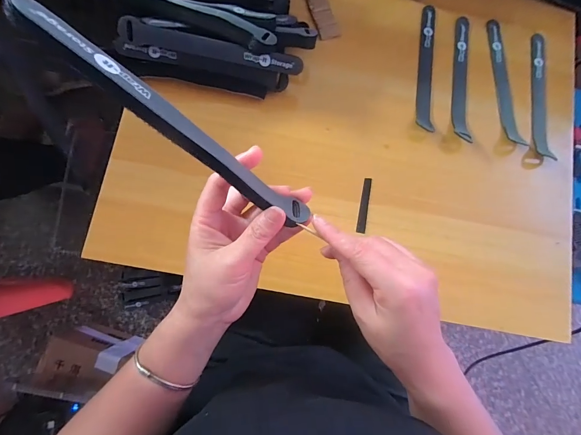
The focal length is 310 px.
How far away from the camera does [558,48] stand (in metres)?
0.47

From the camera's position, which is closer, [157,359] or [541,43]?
[157,359]

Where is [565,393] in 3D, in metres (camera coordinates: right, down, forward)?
(0.840, 0.539, 0.943)

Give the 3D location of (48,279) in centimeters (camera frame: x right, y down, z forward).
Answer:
(-62.9, 16.2, 80.2)

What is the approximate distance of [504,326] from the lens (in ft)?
1.26

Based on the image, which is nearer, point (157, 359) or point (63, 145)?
point (157, 359)

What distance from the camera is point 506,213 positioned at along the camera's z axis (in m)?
0.42

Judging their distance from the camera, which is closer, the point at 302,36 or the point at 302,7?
the point at 302,36

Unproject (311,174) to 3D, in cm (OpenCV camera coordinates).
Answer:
(2.9, -5.8, 42.1)

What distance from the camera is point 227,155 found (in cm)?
21.3

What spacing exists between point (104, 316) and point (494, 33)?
3.303 ft

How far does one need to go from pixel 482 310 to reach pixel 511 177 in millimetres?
186

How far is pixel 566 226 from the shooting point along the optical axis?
0.40m

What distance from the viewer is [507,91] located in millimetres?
445

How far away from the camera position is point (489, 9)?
47.8 centimetres

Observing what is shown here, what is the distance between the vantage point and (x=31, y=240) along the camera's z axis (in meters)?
0.83

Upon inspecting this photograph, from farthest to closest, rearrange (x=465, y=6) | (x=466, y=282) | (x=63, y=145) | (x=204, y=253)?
(x=63, y=145) → (x=465, y=6) → (x=466, y=282) → (x=204, y=253)

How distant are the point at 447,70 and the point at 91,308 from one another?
0.94m

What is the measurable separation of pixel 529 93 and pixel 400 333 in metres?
0.44

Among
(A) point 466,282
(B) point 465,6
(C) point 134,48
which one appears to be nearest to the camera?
(C) point 134,48

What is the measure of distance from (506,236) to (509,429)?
0.86 meters

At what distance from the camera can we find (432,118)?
1.381ft

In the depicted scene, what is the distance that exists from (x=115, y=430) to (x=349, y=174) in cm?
34.7
